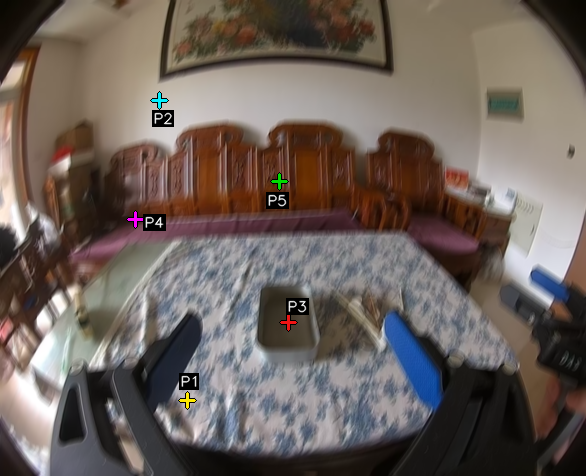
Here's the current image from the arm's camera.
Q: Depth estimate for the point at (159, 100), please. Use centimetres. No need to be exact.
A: around 126 cm
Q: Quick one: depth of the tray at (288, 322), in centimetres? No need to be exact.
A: around 52 cm
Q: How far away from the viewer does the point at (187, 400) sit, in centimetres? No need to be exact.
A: around 32 cm
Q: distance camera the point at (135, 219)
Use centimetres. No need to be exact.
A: around 152 cm
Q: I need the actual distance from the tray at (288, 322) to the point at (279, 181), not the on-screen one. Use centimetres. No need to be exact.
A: around 120 cm
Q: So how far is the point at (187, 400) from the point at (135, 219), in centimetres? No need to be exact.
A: around 171 cm
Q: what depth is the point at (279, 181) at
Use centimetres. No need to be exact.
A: around 152 cm
